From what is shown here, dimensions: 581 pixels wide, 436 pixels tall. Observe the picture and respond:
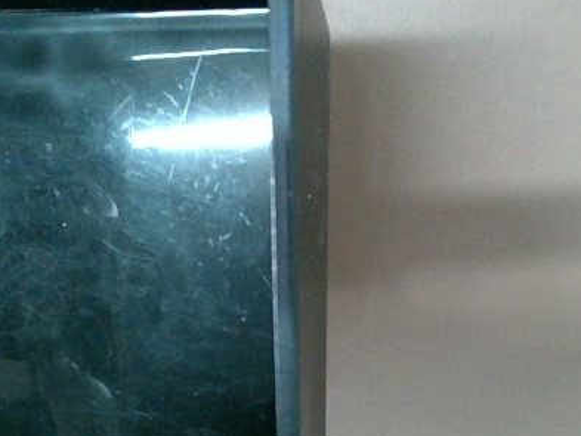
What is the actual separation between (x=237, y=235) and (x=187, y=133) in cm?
4.1

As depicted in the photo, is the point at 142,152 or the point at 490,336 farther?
the point at 490,336

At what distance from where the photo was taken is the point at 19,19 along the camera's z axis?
0.741 ft

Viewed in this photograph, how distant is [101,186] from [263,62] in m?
0.077

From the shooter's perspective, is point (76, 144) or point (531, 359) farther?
point (531, 359)

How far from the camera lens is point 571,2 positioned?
229mm

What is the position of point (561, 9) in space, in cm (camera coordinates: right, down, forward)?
(11.0, -8.5, 23.1)

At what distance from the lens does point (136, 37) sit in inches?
8.56

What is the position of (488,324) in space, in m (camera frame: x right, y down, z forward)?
(0.094, 0.050, 0.260)

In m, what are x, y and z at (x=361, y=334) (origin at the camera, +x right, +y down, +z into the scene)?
(0.035, 0.057, 0.274)

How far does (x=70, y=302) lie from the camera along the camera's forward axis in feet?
0.757

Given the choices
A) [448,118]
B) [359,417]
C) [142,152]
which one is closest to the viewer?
[142,152]

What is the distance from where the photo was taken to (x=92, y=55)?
0.725 feet

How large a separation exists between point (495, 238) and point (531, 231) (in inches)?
0.63

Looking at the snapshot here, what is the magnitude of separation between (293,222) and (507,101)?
6.65 inches

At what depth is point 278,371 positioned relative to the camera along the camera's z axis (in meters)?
0.115

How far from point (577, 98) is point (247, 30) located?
13.8 cm

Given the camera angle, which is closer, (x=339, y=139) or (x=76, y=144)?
(x=76, y=144)

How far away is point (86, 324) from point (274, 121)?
15.7 cm

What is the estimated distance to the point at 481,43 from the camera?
239mm

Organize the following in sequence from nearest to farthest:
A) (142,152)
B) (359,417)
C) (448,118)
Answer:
(142,152), (448,118), (359,417)

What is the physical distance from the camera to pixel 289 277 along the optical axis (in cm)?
11.2

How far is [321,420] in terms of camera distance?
0.581ft
